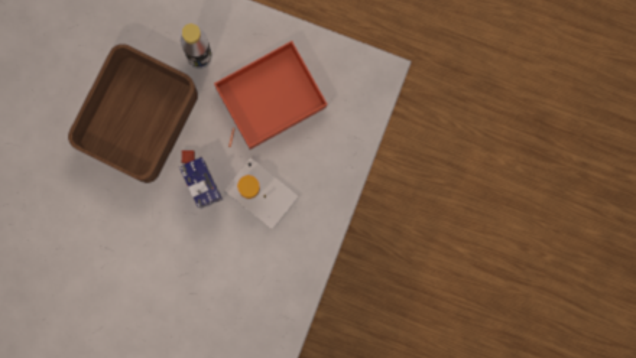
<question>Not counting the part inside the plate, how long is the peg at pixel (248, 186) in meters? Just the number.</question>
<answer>0.056</answer>
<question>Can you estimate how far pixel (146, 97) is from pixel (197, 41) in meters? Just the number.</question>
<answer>0.178</answer>
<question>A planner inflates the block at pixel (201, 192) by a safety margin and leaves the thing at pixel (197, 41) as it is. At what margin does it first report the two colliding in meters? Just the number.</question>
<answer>0.171</answer>
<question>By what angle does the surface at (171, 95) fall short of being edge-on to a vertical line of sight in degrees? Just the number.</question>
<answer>90</answer>
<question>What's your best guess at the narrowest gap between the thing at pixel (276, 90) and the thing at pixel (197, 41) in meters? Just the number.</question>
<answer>0.041</answer>
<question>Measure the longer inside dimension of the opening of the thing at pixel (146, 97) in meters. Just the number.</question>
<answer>0.189</answer>
